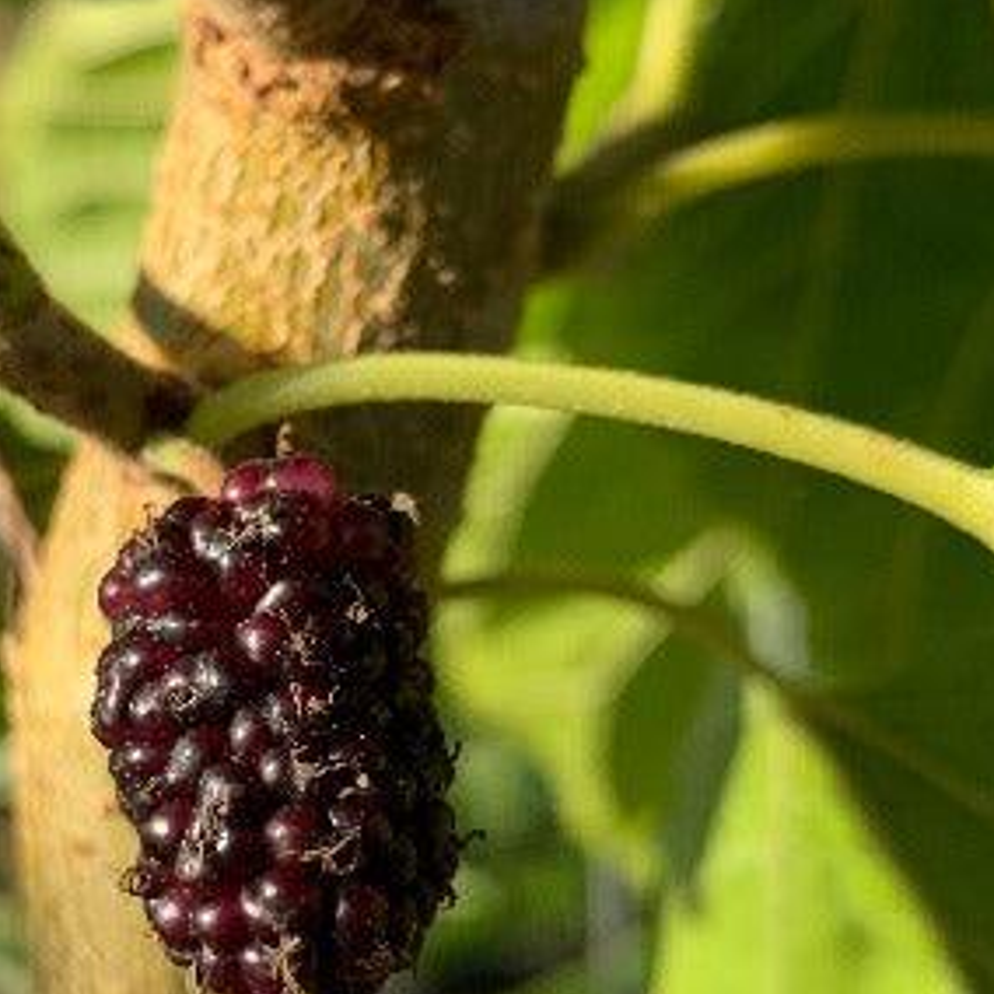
[request] Estimate how far from the lens the dark purple mulberry fruit is.
[reply] 18.4 centimeters
[request] Find the depth of the green stem at pixel (610, 404).
[reply] 18.2 centimeters
[request] How far is the spot at pixel (726, 29) from me, looking through this camera?
[reply] 25.6 centimeters
